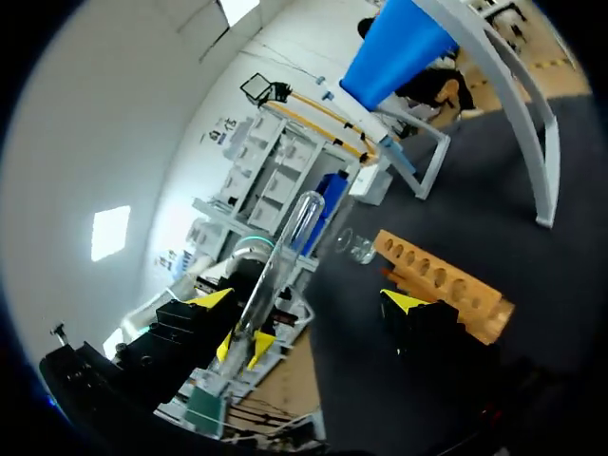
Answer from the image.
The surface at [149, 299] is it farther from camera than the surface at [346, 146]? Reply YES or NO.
YES
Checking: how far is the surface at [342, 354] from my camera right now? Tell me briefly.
Approximately 1.2 feet.
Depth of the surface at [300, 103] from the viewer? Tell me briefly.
About 7.0 feet from the camera.
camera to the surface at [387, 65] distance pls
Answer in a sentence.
The camera is 0.5 feet from the surface at [387, 65].
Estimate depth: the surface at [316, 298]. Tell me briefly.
About 2.2 feet from the camera.
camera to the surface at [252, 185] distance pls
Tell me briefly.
Roughly 6.6 feet.
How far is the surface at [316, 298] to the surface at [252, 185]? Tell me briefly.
5.3 feet or so.
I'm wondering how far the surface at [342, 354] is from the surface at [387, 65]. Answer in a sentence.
It comes to 1.6 feet.
